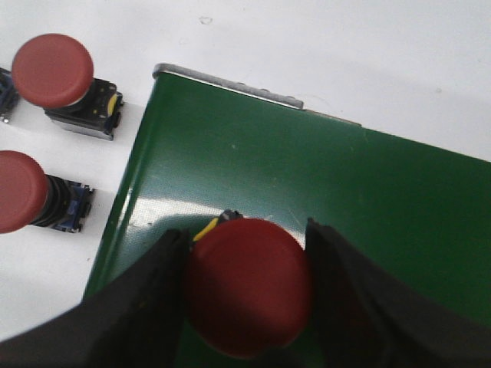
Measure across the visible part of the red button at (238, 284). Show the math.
True size ≈ 3.8 cm
Endpoints: (186, 270), (310, 304)
Size in the image = √((310 - 186)² + (304 - 270)²) = 129 px
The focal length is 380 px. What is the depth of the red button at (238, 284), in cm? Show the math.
Depth = focal length · true size / size in the image = 380 · 3.8 / 129 = 11.2 cm
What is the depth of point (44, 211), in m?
0.193
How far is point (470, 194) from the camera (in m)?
0.196
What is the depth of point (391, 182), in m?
0.194
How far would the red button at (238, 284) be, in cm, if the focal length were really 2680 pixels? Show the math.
Depth = focal length · true size / size in the image = 2680 · 3.8 / 129 = 78.9 cm
